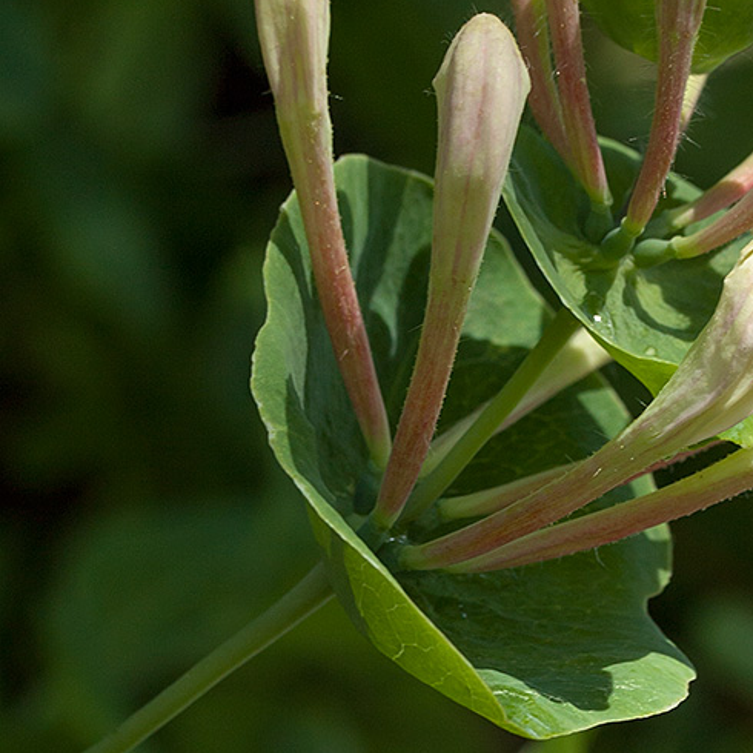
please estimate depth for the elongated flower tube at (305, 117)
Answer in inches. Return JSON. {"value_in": 5.0}
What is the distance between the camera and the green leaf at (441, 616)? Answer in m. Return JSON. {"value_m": 0.133}
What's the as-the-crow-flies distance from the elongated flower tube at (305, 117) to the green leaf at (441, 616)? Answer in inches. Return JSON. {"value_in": 1.1}
